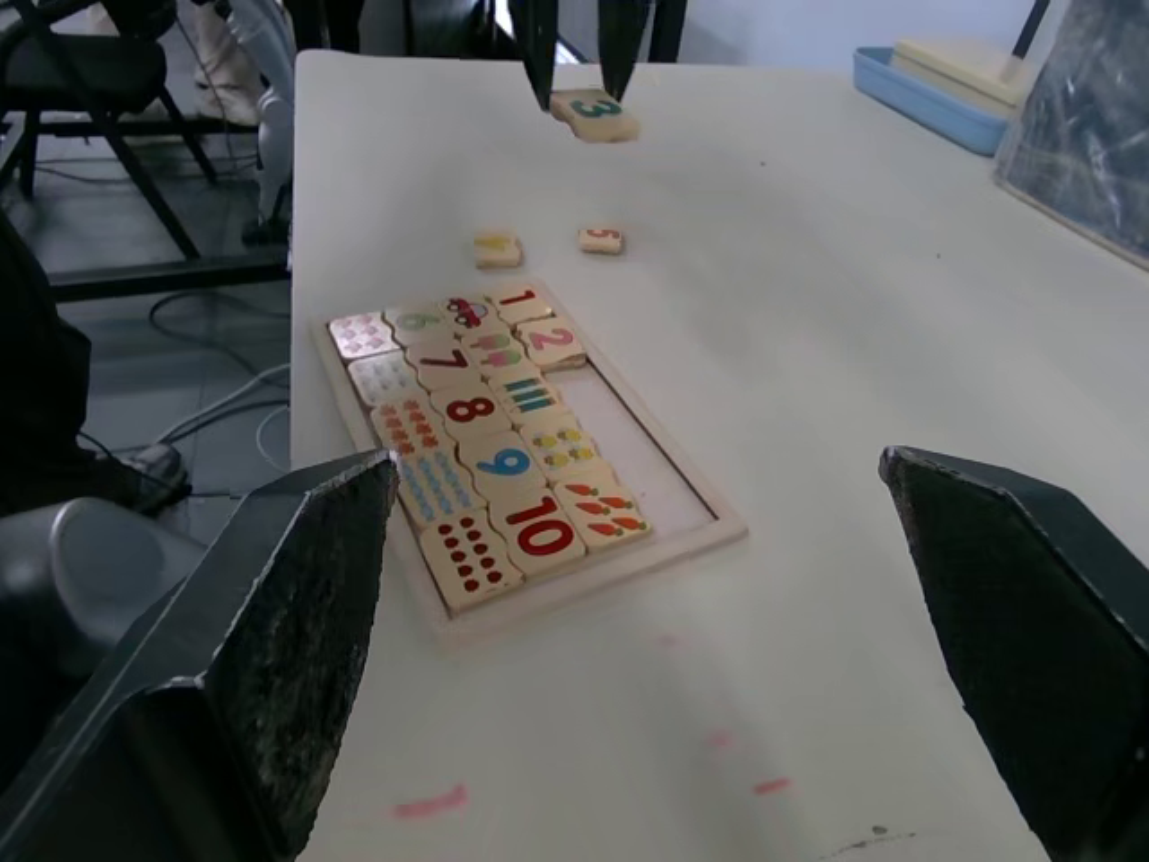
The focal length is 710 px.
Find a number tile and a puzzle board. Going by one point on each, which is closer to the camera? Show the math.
Number tile: pixel (464, 552), depth ≈ 25.6 cm
Puzzle board: pixel (548, 492), depth ≈ 28.1 cm
Depths: 25.6 < 28.1
Closer: number tile
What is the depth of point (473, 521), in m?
0.267
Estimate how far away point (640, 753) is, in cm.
21.1
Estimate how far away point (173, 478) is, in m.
1.217
